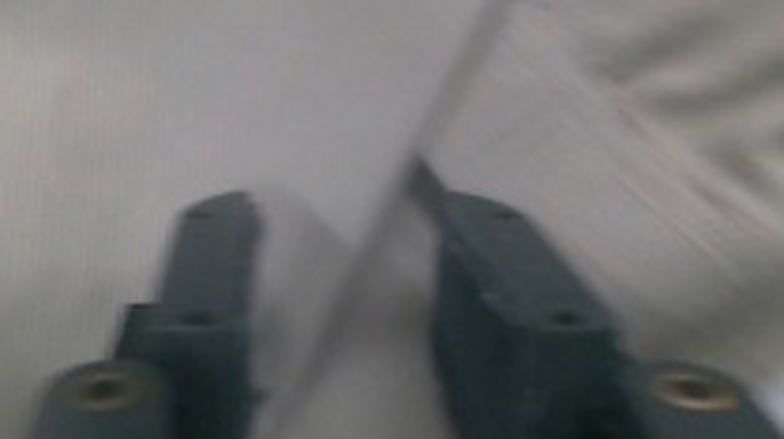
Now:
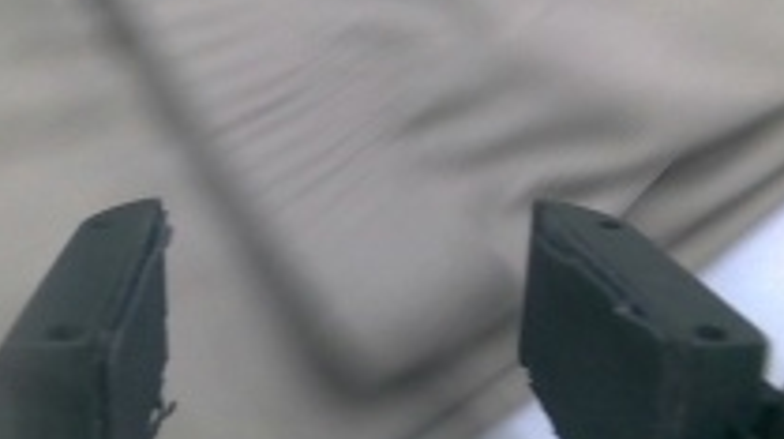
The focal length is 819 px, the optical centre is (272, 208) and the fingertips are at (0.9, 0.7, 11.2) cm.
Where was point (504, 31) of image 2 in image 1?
out of view
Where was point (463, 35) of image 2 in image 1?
out of view
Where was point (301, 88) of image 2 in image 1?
[489, 28]
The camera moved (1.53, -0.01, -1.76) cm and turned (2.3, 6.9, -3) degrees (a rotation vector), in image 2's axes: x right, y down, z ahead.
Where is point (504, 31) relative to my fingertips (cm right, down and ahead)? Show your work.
In image 1: out of view, so can't triangulate
Depth ≈ 16.2 cm
Right of the camera = (x - centre x) × depth / focal length = (504 - 272) × 16.2 / 819 = 4.6 cm
Down from the camera = (y - centre y) × depth / focal length = (31 - 208) × 16.2 / 819 = -3.5 cm
Offset = (right, down, depth) - fingertips = (4.6, -3.5, 16.2) - (0.9, 0.7, 11.2) = (3.7, -4.2, 5.0) cm
Would closing now pinch that exact spot? no
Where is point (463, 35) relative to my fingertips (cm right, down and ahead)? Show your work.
In image 1: out of view, so can't triangulate
Depth ≈ 16.1 cm
Right of the camera = (x - centre x) × depth / focal length = (463 - 272) × 16.1 / 819 = 3.8 cm
Down from the camera = (y - centre y) × depth / focal length = (35 - 208) × 16.1 / 819 = -3.4 cm
Offset = (right, down, depth) - fingertips = (3.8, -3.4, 16.1) - (0.9, 0.7, 11.2) = (2.9, -4.1, 4.9) cm
Would closing now pinch that exact spot? no
